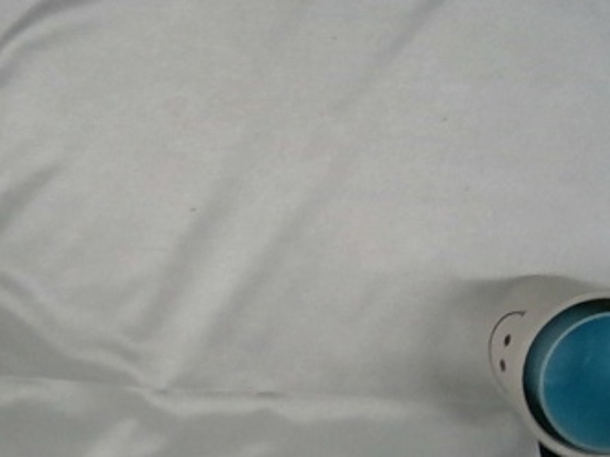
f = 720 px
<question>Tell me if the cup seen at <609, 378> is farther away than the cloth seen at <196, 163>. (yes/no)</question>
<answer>No.</answer>
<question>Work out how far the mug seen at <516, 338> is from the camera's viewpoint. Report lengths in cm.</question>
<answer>In this image, the depth of the mug seen at <516, 338> is roughly 40.5 centimetres.</answer>
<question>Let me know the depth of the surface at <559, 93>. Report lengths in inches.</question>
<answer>Measured from the camera, the surface at <559, 93> is 18.3 inches away.</answer>
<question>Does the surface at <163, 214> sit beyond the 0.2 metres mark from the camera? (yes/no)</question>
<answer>Yes.</answer>
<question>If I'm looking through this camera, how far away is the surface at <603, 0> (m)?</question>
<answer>From the lens, the surface at <603, 0> is about 0.462 metres away.</answer>
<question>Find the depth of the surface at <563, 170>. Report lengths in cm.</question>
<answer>From the viewpoint of this photo, the surface at <563, 170> is 46.9 centimetres away.</answer>
